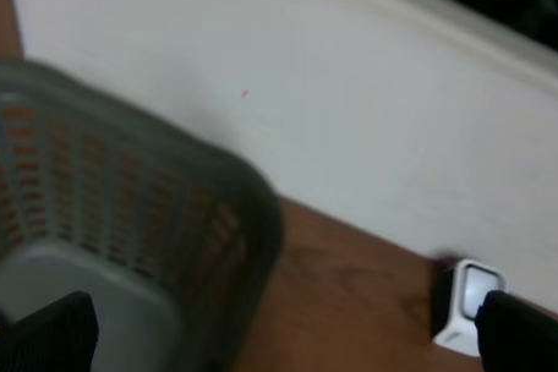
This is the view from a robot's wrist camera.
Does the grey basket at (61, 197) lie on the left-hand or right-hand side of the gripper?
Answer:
Left
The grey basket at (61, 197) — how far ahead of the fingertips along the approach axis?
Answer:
283 millimeters
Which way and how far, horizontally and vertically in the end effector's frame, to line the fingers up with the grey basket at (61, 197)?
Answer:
Left by 229 millimeters, down by 130 millimeters
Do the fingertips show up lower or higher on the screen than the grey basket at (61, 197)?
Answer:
Lower
